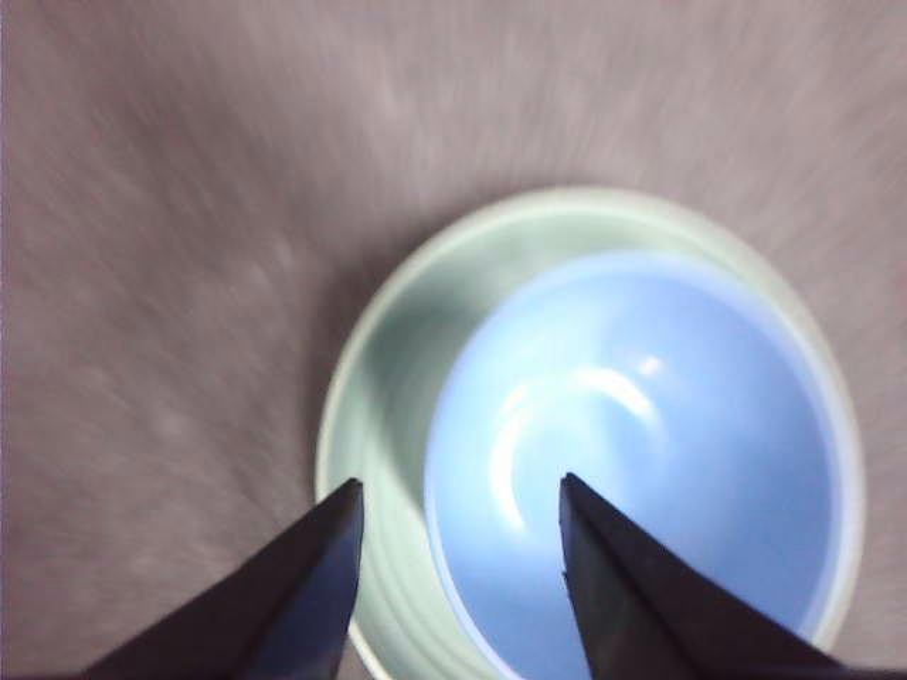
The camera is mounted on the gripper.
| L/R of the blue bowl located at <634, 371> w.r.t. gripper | right |
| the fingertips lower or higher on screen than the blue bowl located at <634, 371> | lower |
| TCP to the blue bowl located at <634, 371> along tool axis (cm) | 12.5 |
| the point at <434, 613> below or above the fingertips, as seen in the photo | below |
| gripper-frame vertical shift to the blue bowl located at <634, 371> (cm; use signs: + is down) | 2.8 |
